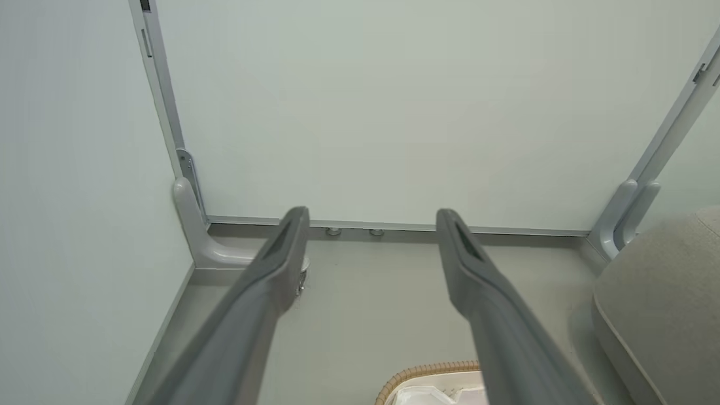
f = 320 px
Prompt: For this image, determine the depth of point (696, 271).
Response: 410 millimetres

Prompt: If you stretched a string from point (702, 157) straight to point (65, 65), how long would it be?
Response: 1142 millimetres

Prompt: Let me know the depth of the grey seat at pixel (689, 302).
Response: 406 millimetres

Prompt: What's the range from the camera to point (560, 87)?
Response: 580 millimetres

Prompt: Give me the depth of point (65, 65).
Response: 278 millimetres

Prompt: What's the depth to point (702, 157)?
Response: 686 millimetres

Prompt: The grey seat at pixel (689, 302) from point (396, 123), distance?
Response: 518 millimetres

